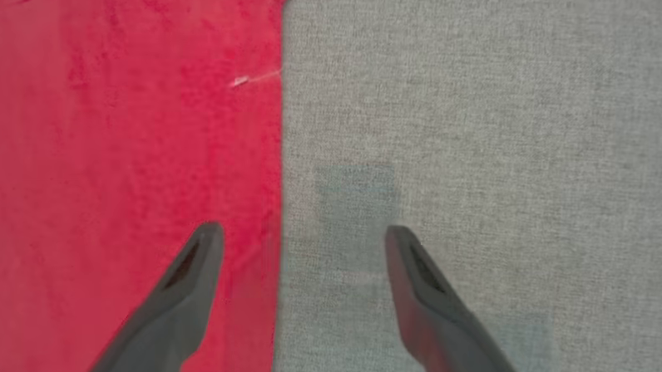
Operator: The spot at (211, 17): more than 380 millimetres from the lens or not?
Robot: no
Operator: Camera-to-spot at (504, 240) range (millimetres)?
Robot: about 188 millimetres
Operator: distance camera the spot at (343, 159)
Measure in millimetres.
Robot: about 190 millimetres
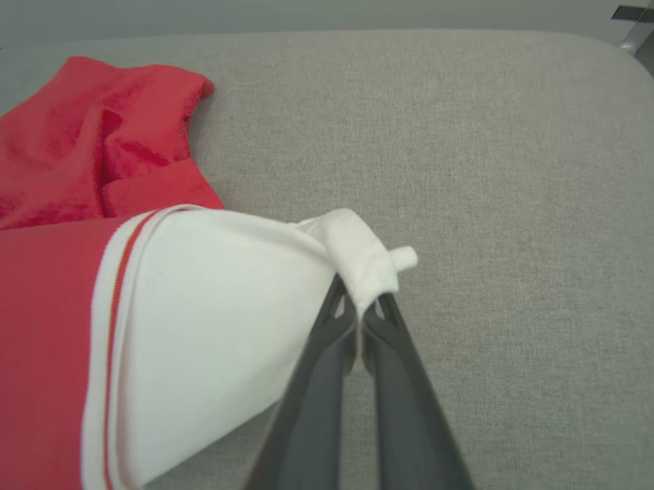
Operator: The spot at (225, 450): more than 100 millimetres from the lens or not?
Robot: yes
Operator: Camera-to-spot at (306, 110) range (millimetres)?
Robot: about 290 millimetres
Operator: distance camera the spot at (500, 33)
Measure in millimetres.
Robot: about 332 millimetres
